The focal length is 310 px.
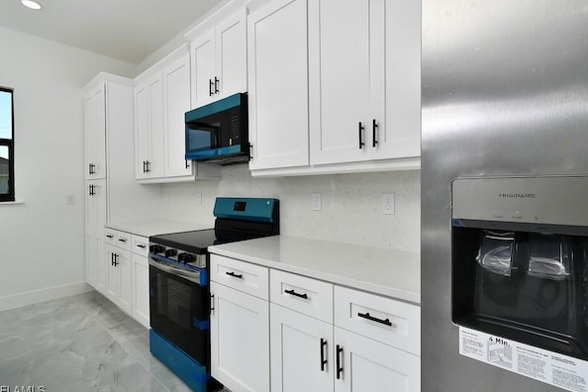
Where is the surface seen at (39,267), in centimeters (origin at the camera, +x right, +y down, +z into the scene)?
(-288, 81, 348)

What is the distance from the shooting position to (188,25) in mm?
3173

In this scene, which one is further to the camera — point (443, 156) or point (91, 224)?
point (91, 224)

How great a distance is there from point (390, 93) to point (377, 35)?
0.28m

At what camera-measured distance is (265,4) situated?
1.85m

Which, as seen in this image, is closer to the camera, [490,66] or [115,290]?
[490,66]

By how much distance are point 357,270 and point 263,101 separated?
1.18 meters

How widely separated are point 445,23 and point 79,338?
335cm

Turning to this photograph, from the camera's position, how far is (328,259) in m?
1.48

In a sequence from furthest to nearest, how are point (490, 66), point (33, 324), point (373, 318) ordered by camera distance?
point (33, 324), point (373, 318), point (490, 66)

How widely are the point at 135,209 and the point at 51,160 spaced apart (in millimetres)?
1152

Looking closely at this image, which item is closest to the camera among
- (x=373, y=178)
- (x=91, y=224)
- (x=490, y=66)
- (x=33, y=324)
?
(x=490, y=66)

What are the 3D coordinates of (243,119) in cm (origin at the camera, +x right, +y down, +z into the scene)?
(-34, -51, 203)

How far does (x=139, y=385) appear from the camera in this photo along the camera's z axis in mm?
1998

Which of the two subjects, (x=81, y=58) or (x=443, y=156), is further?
(x=81, y=58)

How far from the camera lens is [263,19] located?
186 cm

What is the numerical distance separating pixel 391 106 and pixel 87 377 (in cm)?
255

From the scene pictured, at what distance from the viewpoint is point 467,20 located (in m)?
0.70

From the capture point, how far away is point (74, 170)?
3.69m

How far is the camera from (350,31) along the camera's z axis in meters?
1.46

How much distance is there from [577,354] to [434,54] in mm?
708

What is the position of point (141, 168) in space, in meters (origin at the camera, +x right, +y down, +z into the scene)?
(-1.65, -0.29, 3.30)

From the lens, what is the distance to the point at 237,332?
166 cm
